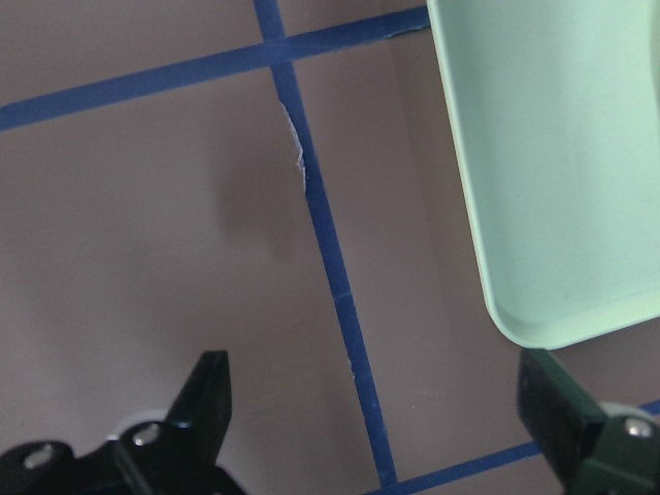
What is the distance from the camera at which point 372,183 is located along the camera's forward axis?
23.1 cm

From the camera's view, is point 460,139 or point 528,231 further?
point 528,231

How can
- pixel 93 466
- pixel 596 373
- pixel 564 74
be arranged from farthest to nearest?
pixel 596 373 > pixel 564 74 > pixel 93 466

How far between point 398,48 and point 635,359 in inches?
8.52

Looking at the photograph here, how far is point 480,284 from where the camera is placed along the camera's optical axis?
0.250 metres

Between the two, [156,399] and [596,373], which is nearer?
[156,399]

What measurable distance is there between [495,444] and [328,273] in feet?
0.464

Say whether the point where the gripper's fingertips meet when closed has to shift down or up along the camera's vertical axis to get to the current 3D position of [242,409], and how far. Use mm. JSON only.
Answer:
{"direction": "down", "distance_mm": 46}

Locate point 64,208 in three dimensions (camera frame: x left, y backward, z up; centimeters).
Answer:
(12.2, -21.5, 1.7)

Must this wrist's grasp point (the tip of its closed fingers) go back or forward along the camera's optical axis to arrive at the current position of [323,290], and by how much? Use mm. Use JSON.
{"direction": "forward", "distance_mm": 80}

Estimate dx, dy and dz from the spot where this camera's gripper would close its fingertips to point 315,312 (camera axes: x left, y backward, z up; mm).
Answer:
(23, -82, 5)

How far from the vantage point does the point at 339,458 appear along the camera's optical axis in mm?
262

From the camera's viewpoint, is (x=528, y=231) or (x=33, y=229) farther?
(x=528, y=231)

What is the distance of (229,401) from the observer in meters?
0.145

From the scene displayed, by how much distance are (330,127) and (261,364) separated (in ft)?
0.400

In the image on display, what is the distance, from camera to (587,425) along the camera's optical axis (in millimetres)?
107

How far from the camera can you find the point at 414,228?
0.238 metres

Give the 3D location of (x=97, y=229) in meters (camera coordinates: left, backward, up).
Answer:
(0.109, -0.219, 0.007)

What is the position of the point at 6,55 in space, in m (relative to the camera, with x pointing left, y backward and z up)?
(0.138, -0.199, 0.079)

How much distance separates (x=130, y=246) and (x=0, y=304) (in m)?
0.065

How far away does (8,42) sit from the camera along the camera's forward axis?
198 millimetres

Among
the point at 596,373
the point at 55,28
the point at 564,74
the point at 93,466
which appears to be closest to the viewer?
the point at 93,466

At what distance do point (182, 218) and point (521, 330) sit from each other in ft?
0.590

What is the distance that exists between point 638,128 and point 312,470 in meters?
0.245

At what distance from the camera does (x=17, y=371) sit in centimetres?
22.9

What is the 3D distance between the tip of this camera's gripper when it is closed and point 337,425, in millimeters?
114

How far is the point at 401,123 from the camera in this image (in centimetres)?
22.6
